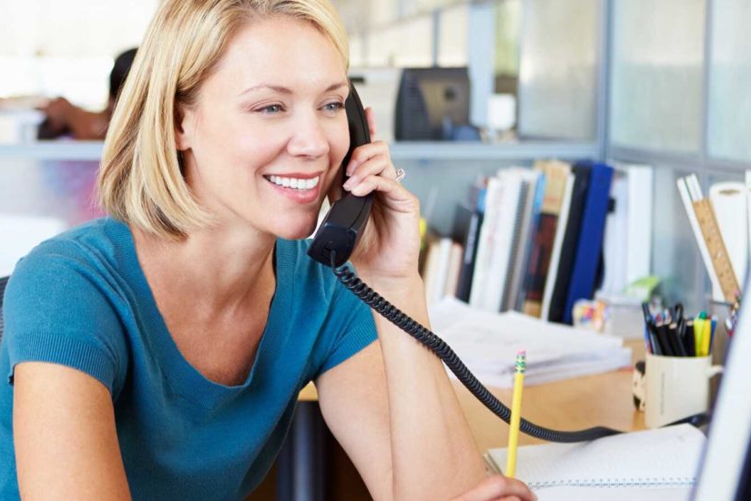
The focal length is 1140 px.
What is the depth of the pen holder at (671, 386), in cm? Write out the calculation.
Edges: (633, 372), (719, 371)
True span parallel to the image plane ≈ 10.9 cm
Span in the image = sqrt((719 - 633)^2 + (372 - 371)^2) = 86 px
Distance from the camera = focal length * true span / span in the image = 1140 * 10.9 / 86 = 144.5 cm
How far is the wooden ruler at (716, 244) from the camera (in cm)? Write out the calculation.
Edges: (697, 199), (735, 304)
True span parallel to the image plane ≈ 15.2 cm
Span in the image = sqrt((735 - 697)^2 + (304 - 199)^2) = 112 px
Distance from the camera = focal length * true span / span in the image = 1140 * 15.2 / 112 = 154.7 cm
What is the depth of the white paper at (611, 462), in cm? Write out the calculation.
Edges: (516, 462), (700, 462)
True span parallel to the image plane ≈ 19.5 cm
Span in the image = 700 - 516 = 184 px
Distance from the camera = focal length * true span / span in the image = 1140 * 19.5 / 184 = 120.8 cm
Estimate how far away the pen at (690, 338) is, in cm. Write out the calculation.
Edges: (688, 319), (690, 357)
True span parallel to the image plane ≈ 4.8 cm
Span in the image = sqrt((690 - 688)^2 + (357 - 319)^2) = 38 px
Distance from the camera = focal length * true span / span in the image = 1140 * 4.8 / 38 = 144.0 cm
